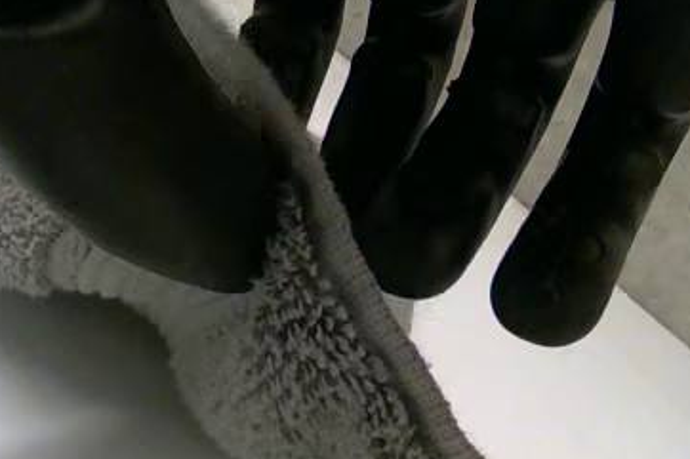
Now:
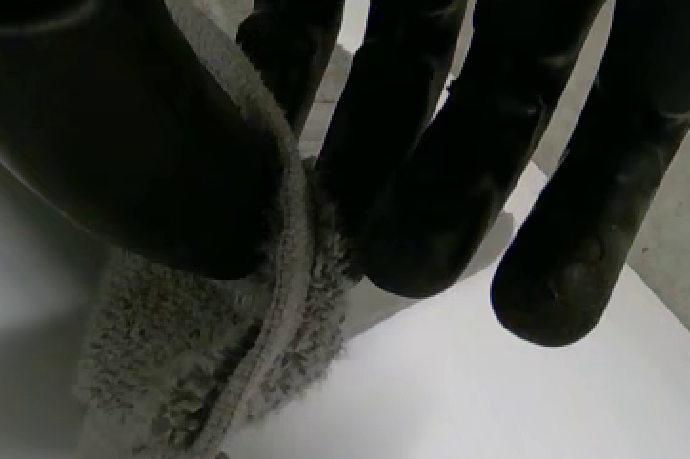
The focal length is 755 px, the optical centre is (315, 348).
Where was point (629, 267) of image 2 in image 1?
out of view
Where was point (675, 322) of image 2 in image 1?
out of view
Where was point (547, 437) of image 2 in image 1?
out of view
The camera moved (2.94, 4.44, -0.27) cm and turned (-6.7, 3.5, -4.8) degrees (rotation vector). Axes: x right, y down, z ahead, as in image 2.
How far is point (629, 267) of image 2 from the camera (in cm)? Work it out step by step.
Same point in image 1: out of view, so can't triangulate
Depth: about 62.4 cm
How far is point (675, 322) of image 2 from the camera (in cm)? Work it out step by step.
Same point in image 1: out of view, so can't triangulate
Depth: about 60.5 cm
